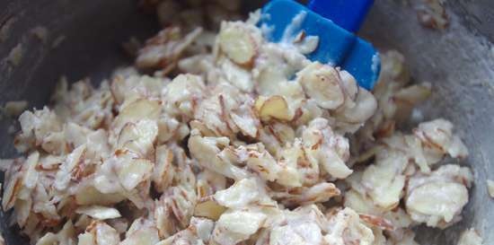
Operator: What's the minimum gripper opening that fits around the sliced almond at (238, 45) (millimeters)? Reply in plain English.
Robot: About 13 mm, judging by the image.
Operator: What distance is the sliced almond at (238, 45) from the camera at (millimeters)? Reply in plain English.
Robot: About 440 mm from the camera.
